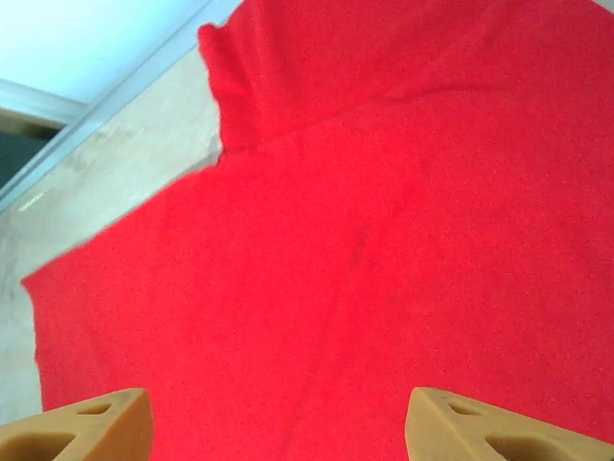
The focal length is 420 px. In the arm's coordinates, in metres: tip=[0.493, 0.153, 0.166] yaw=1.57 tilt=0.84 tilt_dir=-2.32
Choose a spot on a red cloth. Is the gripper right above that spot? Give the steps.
Red cloth: at (401, 225)
Where the gripper would land: (472, 337)
Offset right in the image: about -0.036 m
Offset up in the image: about 0.060 m
Image right, in the arm's axes = (cos(yaw), sin(yaw)) = (cos(1.57), sin(1.57)) = (0.001, 1.000)
Image up, in the arm's axes = (-sin(yaw), cos(yaw)) = (-1.000, 0.001)
Move = offset right * image right + offset up * image up = -0.036 * (0.001, 1.000) + 0.060 * (-1.000, 0.001) = (-0.060, -0.036) m
Target = tip + move = (0.493, 0.153) + (-0.060, -0.036) = (0.433, 0.117) m
Length of the move = sqrt((-0.060)^2 + (-0.036)^2) = 0.070 m
Lined up (within 0.02 m)? 0.070 >= 0.02, so no
